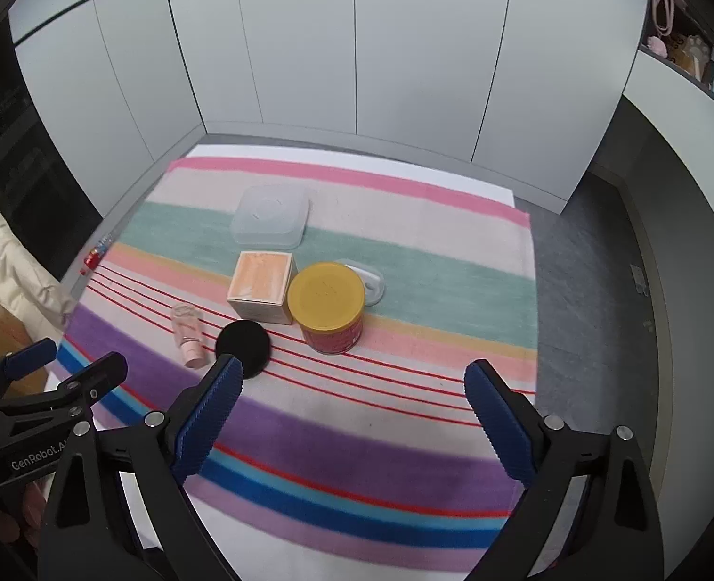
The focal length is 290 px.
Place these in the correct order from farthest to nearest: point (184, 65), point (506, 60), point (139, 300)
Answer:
point (184, 65)
point (506, 60)
point (139, 300)

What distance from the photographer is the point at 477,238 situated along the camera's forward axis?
1.026 feet

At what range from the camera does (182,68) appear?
900mm

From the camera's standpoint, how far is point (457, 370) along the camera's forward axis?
0.240m

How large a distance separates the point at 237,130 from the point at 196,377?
141.2 cm

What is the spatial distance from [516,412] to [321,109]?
1220mm

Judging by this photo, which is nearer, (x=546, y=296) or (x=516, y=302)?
(x=516, y=302)

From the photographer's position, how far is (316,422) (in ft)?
0.721

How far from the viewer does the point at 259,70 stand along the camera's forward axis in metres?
0.893

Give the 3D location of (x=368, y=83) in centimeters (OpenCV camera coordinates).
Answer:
(4.4, -73.6, 84.5)

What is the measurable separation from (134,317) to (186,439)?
0.287 metres

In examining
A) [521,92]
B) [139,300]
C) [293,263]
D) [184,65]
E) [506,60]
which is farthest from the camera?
[184,65]

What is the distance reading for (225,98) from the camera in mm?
1060

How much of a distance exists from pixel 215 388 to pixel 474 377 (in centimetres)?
9.5

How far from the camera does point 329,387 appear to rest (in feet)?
0.770

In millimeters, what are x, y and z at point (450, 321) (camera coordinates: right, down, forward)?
(88, 30, 264)

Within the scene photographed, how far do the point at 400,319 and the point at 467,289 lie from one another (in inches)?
3.13

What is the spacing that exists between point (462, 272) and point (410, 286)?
60 millimetres

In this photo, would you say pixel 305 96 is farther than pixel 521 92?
Yes

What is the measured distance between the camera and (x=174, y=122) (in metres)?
1.050

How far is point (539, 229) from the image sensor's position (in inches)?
36.64

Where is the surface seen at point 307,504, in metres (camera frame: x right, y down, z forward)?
(-0.038, 0.173, 0.184)

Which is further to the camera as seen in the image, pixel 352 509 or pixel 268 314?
pixel 268 314
